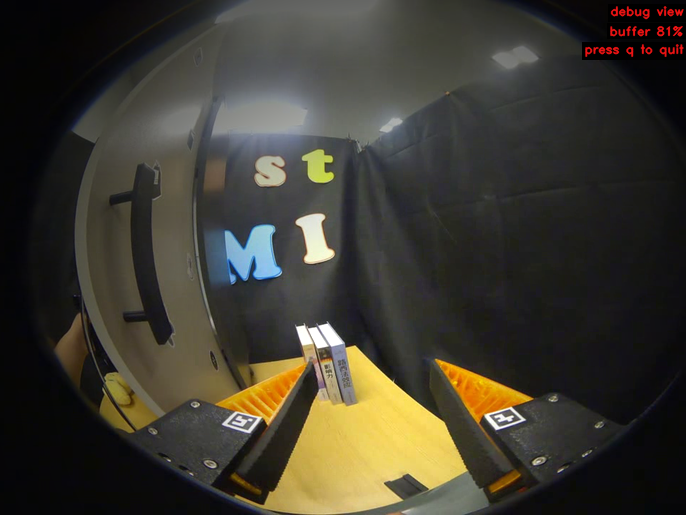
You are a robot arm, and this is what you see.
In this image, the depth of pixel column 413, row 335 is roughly 0.967 m.
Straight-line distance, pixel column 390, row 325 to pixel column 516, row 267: 0.676 m.
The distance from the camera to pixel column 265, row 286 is 1.072 m.
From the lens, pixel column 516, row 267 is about 0.539 m away.
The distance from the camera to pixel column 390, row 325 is 1.047 m.
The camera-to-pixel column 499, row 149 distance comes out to 0.538 m.
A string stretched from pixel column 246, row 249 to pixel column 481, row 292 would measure 1.037 m.
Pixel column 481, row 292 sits 0.661 m from the camera.
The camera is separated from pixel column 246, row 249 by 1.067 m.
